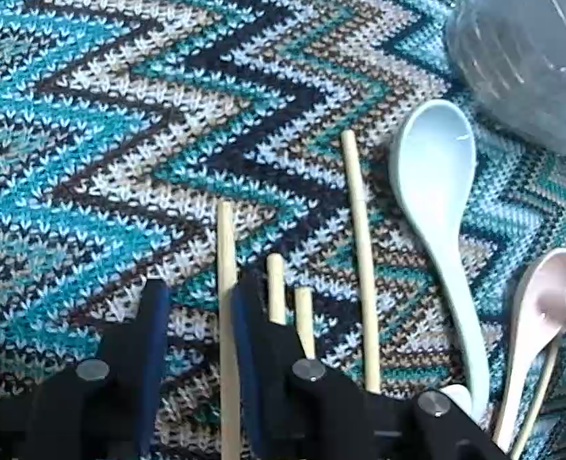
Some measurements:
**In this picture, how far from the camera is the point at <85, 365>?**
approximately 8 centimeters

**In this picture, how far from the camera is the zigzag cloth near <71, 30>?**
approximately 12 centimeters

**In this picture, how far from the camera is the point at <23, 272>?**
approximately 11 centimeters

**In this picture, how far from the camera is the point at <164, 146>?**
approximately 13 centimeters

